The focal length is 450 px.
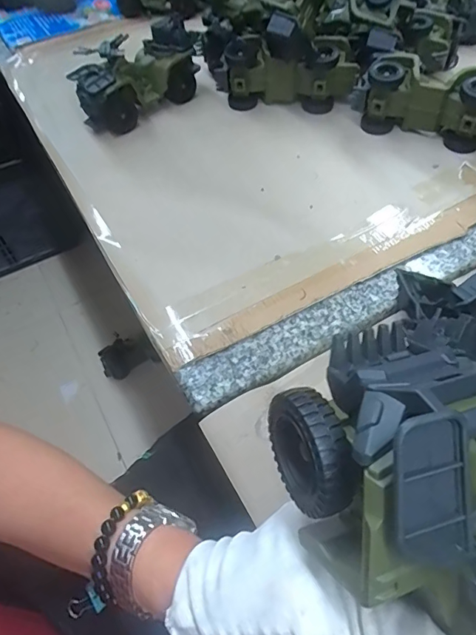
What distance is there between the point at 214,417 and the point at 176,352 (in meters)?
0.073

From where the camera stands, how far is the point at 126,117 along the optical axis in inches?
25.08

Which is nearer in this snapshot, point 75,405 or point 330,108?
point 330,108

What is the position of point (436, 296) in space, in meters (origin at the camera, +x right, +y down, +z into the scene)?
(0.186, -0.020, 0.422)

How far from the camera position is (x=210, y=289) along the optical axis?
466 mm

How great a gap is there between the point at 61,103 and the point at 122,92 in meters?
0.130

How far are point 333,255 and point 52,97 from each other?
52.0 cm

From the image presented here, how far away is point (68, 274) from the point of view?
1409mm

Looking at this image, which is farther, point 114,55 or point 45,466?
point 114,55

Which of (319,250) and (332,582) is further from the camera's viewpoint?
(319,250)

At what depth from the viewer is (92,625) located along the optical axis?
292mm

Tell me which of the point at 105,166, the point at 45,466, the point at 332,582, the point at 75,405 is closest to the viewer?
the point at 332,582

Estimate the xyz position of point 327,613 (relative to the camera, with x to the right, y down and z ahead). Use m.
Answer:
(0.033, 0.109, 0.165)

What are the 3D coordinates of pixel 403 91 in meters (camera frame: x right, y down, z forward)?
(0.215, -0.293, 0.585)

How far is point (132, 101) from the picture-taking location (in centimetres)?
63.2

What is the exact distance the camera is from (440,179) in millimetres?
560

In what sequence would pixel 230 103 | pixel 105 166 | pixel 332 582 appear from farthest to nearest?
1. pixel 230 103
2. pixel 105 166
3. pixel 332 582

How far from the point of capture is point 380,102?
1.936 feet

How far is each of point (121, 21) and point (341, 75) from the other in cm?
59.2

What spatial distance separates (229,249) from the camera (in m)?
0.498

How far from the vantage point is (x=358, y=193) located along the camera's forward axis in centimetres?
54.5

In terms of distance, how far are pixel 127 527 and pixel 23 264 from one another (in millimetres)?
1372

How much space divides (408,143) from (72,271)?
1.119 m
